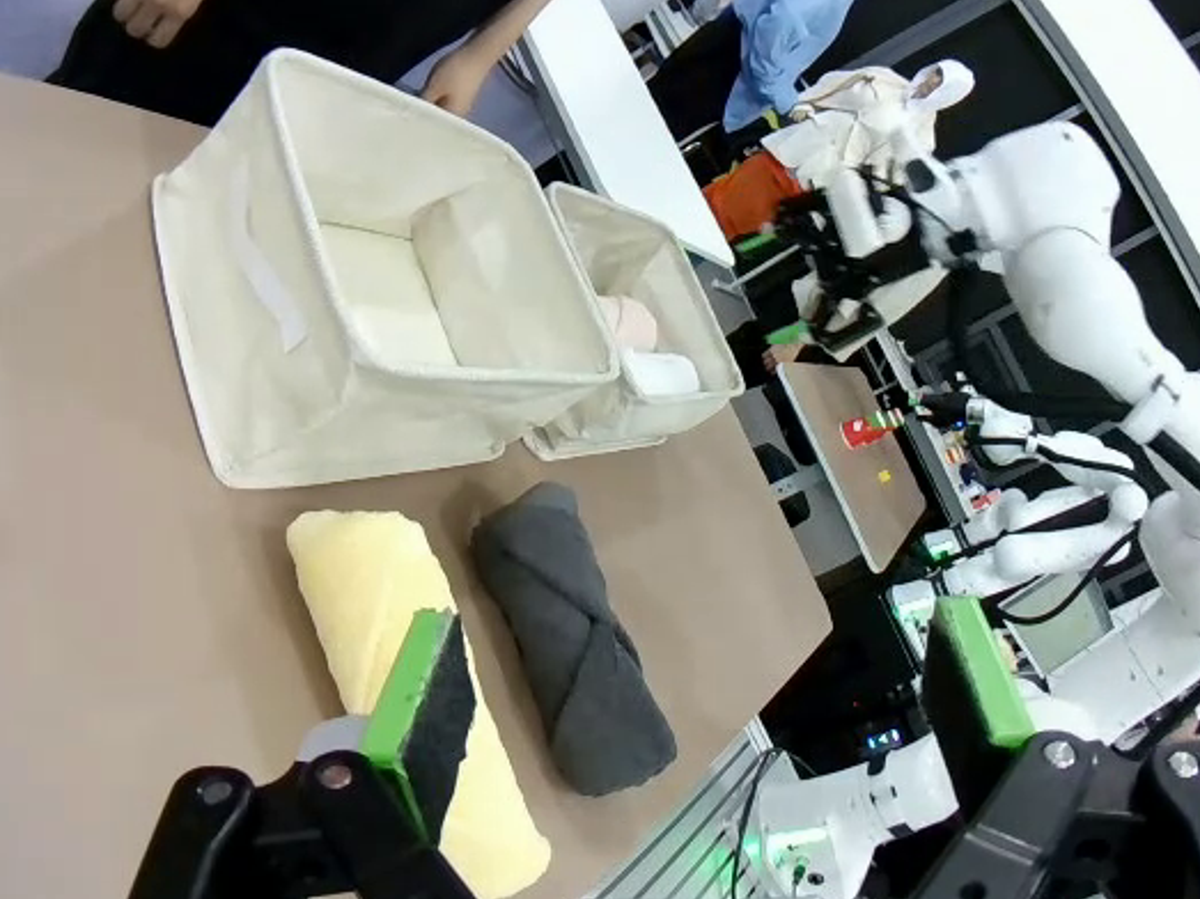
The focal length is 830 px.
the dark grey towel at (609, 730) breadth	6.8cm
